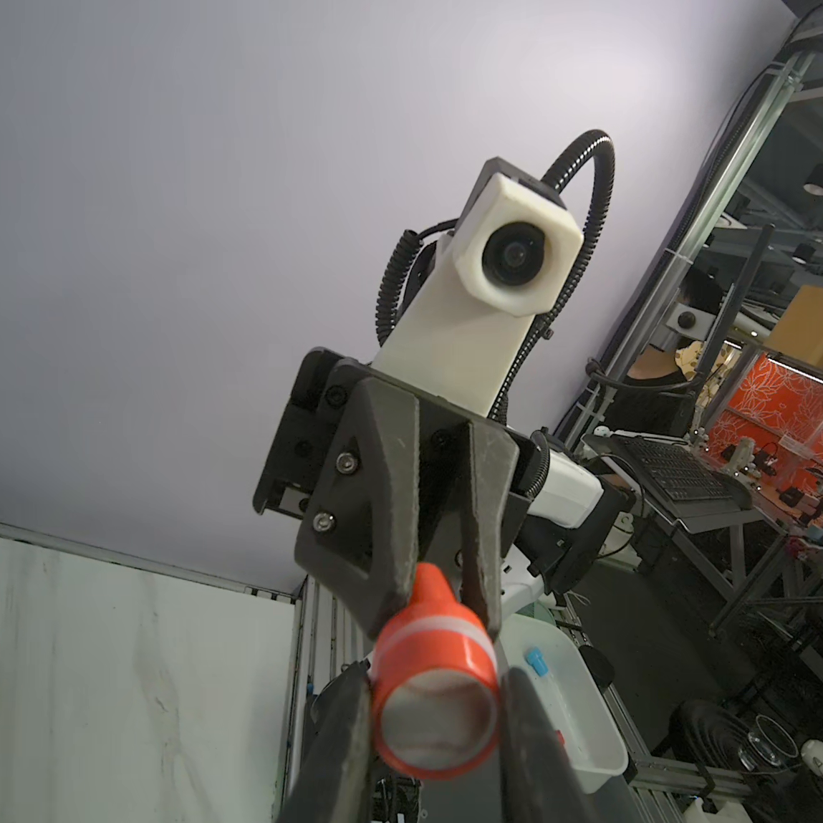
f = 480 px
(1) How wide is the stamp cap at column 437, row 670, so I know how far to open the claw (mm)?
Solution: roughly 23 millimeters
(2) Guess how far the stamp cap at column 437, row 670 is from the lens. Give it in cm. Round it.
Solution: 8 centimeters or so.
